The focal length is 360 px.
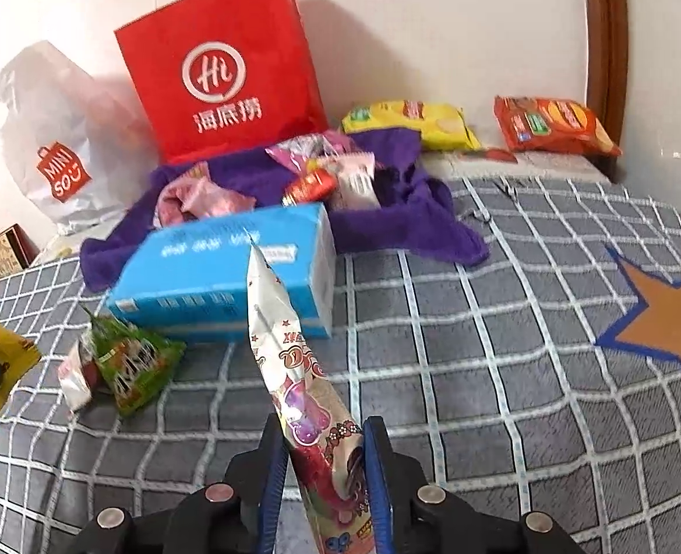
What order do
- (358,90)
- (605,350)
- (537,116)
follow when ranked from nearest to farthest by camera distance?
(605,350) → (537,116) → (358,90)

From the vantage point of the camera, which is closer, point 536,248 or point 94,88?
point 536,248

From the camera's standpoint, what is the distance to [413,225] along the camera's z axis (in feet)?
0.91

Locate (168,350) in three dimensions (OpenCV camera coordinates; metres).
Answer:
(-0.120, 0.049, 0.228)

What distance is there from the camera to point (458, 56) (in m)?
0.46

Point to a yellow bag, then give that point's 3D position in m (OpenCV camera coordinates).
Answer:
(412, 122), at (0.095, -0.209, 0.442)

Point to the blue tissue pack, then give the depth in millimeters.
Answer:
[225, 276], 212 millimeters

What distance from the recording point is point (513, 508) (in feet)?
0.43

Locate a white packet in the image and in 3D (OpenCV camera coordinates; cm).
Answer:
(77,375), at (-20.0, 6.7, 21.1)

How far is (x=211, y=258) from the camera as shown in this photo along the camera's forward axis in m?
0.23

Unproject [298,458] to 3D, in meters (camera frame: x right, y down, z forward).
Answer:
(-0.013, 0.054, 0.098)

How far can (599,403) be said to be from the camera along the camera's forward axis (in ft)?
0.53

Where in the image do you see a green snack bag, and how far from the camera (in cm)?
(135, 361), 20.9 cm

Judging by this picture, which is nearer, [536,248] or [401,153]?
[536,248]

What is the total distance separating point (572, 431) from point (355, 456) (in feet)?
0.45

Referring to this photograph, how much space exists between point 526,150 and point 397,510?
0.51 meters

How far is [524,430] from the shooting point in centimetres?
16.3

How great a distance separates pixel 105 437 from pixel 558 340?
0.32 meters

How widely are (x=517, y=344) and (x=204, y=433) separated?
204mm

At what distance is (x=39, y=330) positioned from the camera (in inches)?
11.95

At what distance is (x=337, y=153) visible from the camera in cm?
34.7
